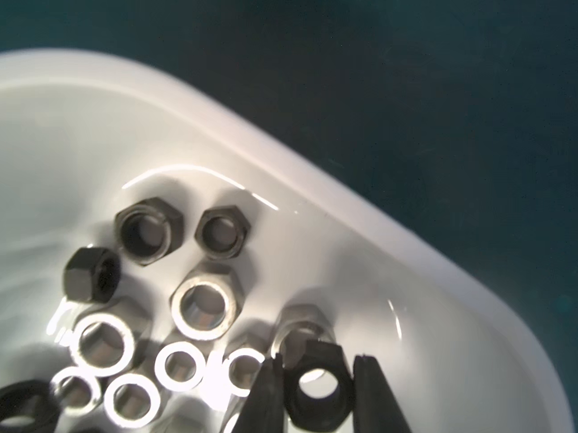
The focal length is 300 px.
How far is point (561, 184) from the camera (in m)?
0.13
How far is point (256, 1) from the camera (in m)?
0.12
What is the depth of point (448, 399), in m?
0.12
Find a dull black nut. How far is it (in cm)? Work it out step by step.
Location: (224, 225)
Opposite edges: (212, 258), (232, 205)
Span in pixels = sqrt((232 - 212)^2 + (258 - 205)^2) = 57 px
True span: about 2.0 cm
Distance = focal length * true span / span in pixels = 300 * 2.0 / 57 = 10.5 cm
